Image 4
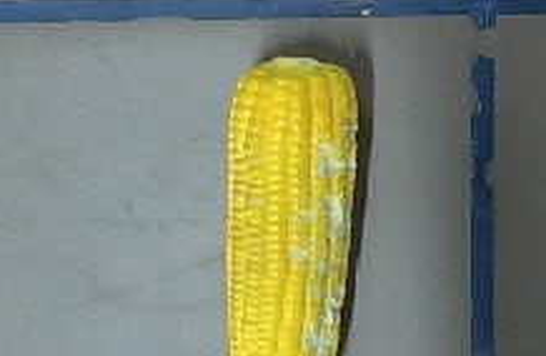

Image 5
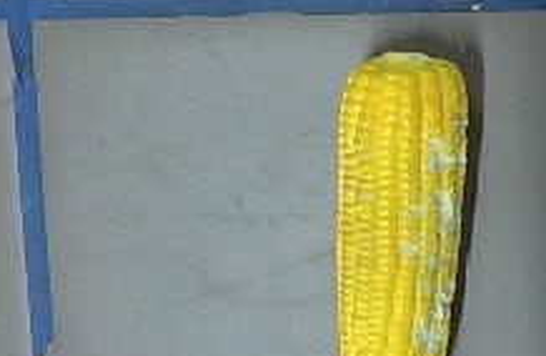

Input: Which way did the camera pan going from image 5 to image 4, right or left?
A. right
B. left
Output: A
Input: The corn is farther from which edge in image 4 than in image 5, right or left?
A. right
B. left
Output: A
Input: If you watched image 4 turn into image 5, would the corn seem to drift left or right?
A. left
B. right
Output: B
